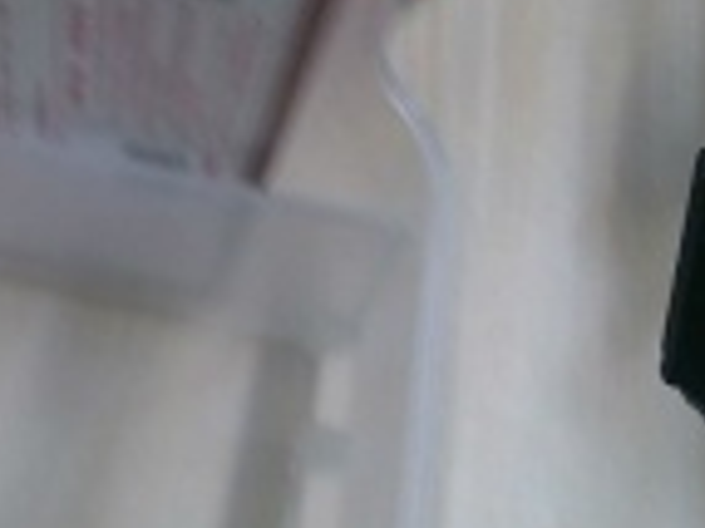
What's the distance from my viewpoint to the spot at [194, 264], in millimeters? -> 208 mm
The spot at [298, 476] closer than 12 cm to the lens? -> no
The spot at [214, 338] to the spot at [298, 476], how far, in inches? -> 1.3 in
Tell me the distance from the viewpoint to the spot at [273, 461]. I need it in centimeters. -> 22.6 cm
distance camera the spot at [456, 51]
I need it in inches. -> 11.1 in
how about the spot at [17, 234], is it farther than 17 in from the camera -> no
